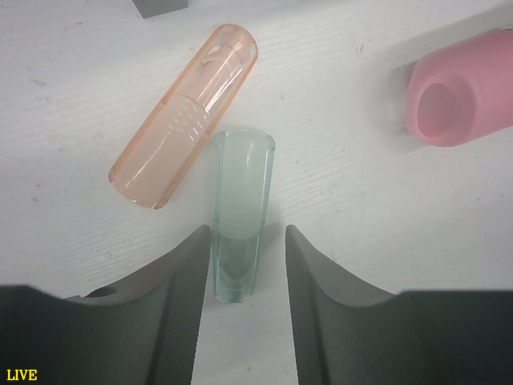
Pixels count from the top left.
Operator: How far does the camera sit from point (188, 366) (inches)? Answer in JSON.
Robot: {"answer_in": 4.1}
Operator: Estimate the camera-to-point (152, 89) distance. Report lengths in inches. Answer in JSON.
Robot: {"answer_in": 5.3}
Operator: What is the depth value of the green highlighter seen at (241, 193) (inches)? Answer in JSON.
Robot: {"answer_in": 5.4}
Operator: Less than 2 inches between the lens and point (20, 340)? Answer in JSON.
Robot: {"answer": true}
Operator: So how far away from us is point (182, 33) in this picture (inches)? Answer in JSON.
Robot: {"answer_in": 5.2}
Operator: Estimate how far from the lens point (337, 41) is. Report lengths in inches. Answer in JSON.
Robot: {"answer_in": 5.6}
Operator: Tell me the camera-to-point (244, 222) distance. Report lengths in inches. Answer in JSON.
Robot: {"answer_in": 5.5}
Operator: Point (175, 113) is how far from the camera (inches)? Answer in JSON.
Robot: {"answer_in": 4.9}
